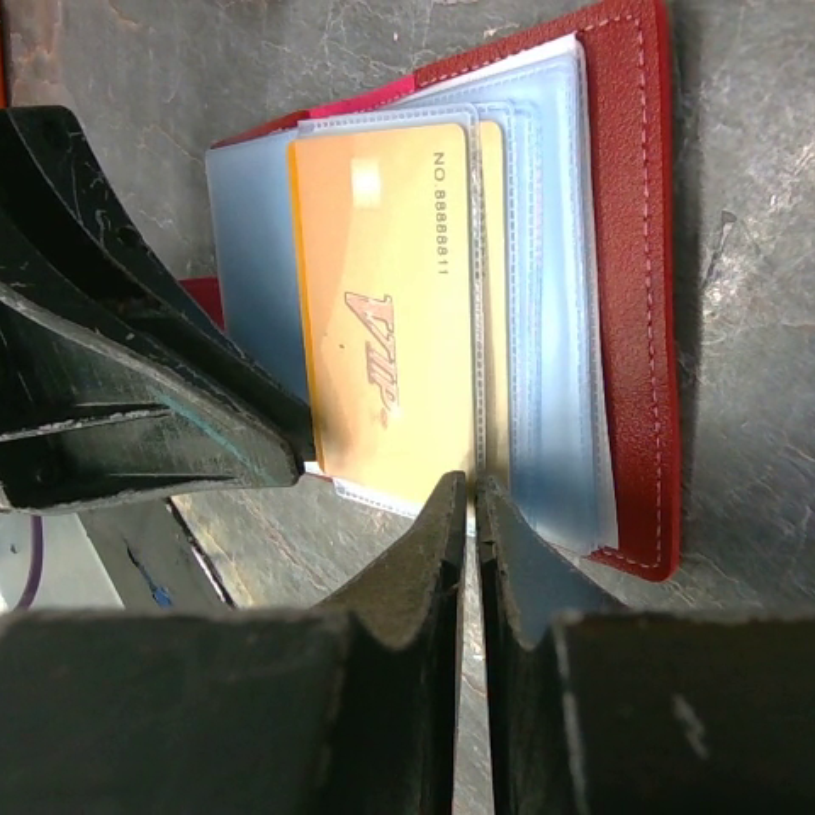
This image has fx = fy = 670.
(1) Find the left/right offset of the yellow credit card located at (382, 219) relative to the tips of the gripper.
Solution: 0.7in to the left
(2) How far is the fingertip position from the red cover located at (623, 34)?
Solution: About 3.7in
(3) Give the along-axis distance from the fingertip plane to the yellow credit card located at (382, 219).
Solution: About 1.8in
